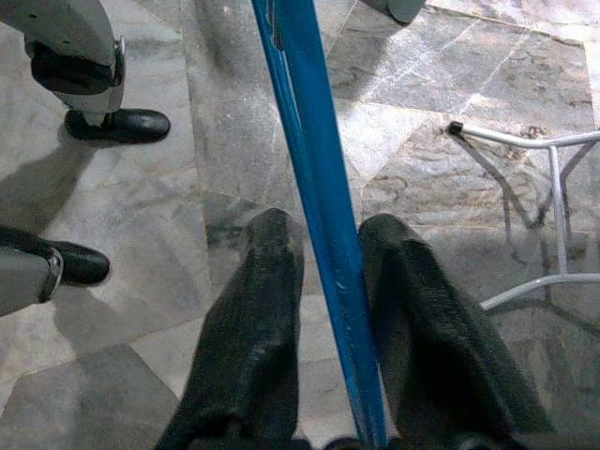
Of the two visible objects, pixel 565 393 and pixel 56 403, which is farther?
pixel 565 393

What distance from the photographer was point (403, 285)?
6.8cm

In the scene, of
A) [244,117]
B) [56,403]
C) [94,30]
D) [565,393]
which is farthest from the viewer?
[565,393]

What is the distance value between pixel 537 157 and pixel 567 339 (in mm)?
523

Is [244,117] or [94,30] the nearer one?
[94,30]

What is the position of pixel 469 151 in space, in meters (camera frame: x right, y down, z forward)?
(0.456, -0.191, 1.015)

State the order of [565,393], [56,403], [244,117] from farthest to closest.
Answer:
[565,393]
[244,117]
[56,403]

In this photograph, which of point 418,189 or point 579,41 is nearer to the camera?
point 418,189

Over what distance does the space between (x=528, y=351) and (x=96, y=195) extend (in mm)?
1121

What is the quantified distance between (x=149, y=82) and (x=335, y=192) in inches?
33.19

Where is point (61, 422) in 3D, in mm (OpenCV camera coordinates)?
(-429, 359, 684)

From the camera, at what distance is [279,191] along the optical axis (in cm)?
84.8

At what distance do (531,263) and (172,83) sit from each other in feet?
3.383

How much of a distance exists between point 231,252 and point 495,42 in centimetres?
95.0

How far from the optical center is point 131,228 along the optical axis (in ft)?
2.469

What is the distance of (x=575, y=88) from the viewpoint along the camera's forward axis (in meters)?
1.155

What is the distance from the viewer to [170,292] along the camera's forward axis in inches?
30.01

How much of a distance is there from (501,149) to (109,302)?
3.422ft

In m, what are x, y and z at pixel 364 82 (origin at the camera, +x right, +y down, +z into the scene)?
(0.160, -0.347, 0.935)

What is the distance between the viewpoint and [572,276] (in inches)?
34.76

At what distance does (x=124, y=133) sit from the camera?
74.7cm

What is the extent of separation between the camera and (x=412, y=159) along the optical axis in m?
0.957

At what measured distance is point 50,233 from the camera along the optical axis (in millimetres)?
694
